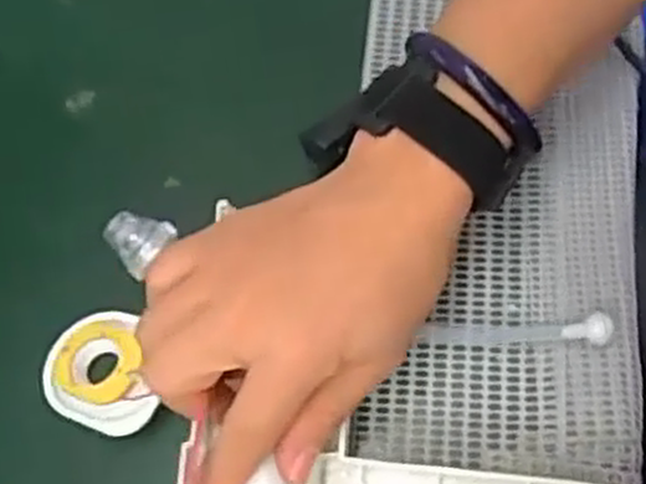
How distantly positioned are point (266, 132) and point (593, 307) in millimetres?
205

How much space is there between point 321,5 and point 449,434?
268 mm

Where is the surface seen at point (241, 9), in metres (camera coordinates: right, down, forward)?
(-0.045, -0.132, 0.524)

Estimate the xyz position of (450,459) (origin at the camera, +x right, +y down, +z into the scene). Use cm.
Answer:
(5.3, 8.9, 37.5)

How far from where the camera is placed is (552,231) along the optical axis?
1.343ft

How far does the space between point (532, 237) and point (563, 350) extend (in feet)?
0.18

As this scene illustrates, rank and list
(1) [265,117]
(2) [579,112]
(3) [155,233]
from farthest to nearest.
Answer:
(1) [265,117] > (2) [579,112] > (3) [155,233]

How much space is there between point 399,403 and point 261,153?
0.555 feet

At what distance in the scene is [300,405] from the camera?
13.02 inches

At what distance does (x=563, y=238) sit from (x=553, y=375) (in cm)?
6.5

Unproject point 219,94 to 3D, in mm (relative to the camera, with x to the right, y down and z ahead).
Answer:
(-56, -81, 513)

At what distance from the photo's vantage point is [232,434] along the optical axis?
33.5 centimetres

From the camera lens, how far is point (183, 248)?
14.02 inches

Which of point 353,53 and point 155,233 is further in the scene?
point 353,53

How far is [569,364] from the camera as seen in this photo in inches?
15.00

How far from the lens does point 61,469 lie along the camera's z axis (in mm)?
405

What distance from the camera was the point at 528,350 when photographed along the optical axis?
0.39 meters

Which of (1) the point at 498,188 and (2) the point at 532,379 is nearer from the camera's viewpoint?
(1) the point at 498,188

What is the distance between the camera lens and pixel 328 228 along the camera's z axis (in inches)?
13.20

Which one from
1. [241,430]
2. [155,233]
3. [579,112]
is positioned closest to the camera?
[241,430]

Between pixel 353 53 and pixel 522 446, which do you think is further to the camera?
pixel 353 53

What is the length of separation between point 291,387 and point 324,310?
2.9 cm

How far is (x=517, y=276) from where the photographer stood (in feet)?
1.32
